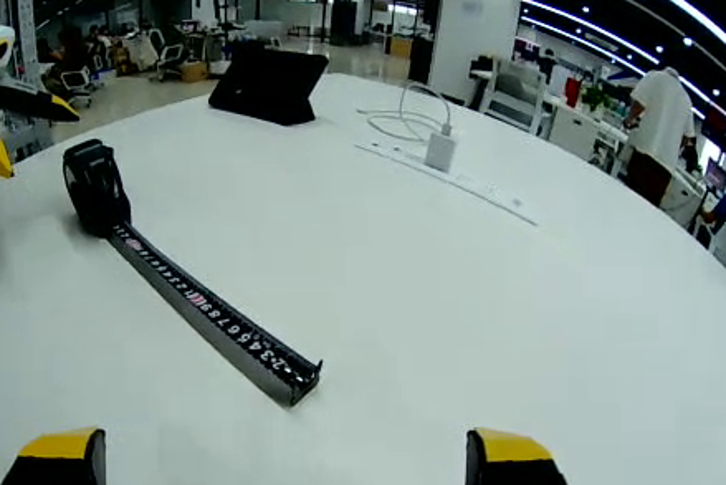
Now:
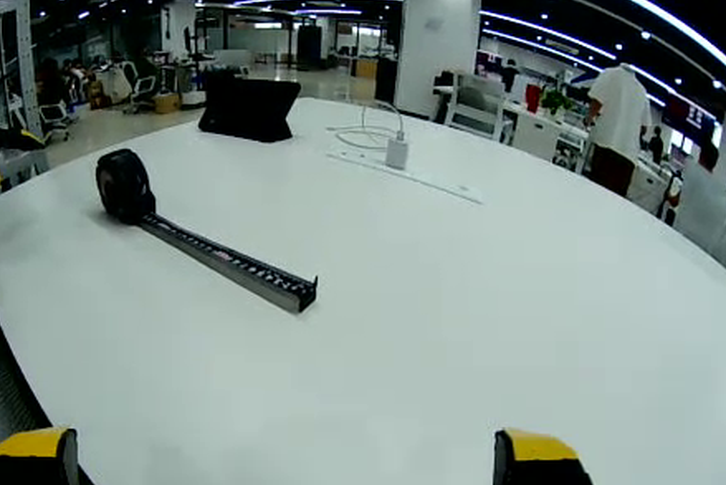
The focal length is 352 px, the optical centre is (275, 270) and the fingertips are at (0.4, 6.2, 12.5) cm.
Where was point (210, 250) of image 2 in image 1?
[184, 285]
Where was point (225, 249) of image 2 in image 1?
[203, 284]
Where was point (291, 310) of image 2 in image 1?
[282, 401]
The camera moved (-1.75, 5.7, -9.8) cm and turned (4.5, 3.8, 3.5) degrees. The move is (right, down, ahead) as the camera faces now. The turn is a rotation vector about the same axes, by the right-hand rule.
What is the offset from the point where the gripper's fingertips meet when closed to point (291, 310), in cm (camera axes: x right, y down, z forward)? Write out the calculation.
Match in image 1: (282, 401)
Lens distortion: small
Corrected for the turn = (282, 401) rotated by (-4.5, -3.8, -3.5) degrees = (268, 434)
Shift in y = 434 - 310 = 124 px
Pixels from centre = 434 - 270 = 164 px
Depth = (focal length * move down - pixels from centre * move ahead) / shift = (352 * 5.7 - 164 * (-9.8)) / 124 = (2006.4 - (-1607.2)) / 124 = 3613.6 / 124 = 29.1 cm
Right of the camera = (x - centre x) * depth / focal length = (291 - 275) * 29.1 / 352 = 1.3 cm
Down from the camera = (y - centre y) * depth / focal length = (310 - 270) * 29.1 / 352 = 3.3 cm
From the fingertips = (right, down, depth) - fingertips = (1.3, 3.3, 29.1) - (0.4, 6.2, 12.5) = (0.9, -2.9, 16.6) cm
Between the fingers? no
